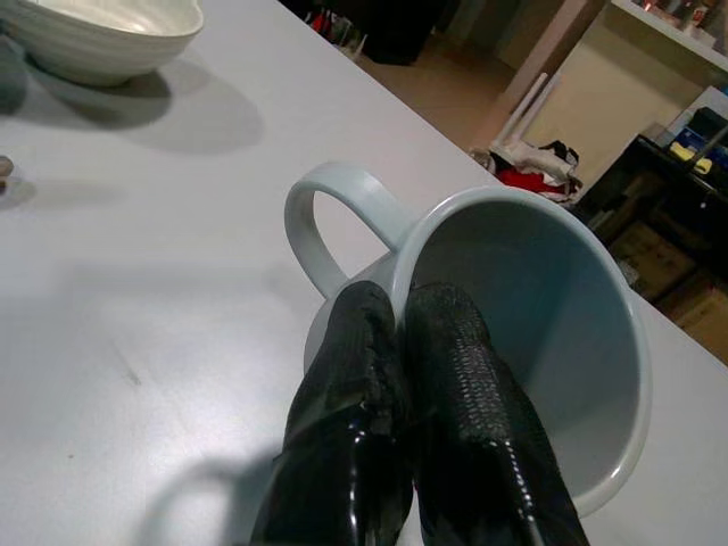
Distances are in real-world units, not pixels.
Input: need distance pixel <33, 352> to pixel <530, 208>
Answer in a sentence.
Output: The actual distance between pixel <33, 352> and pixel <530, 208> is close to 7.4 in.
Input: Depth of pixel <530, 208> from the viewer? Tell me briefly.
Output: The distance between the lens and pixel <530, 208> is 4.7 in.
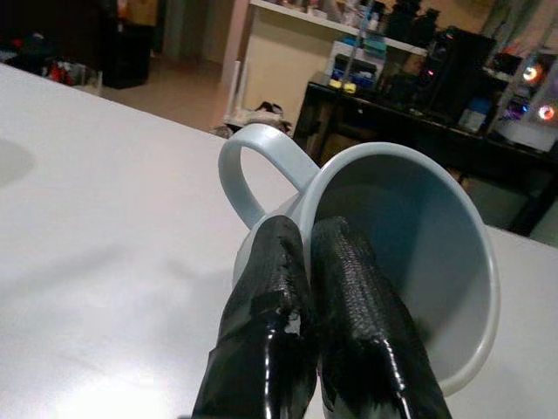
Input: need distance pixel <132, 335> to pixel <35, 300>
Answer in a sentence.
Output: The actual distance between pixel <132, 335> and pixel <35, 300> is close to 2.6 in.
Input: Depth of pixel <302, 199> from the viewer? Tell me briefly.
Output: The distance between the lens and pixel <302, 199> is 4.1 in.
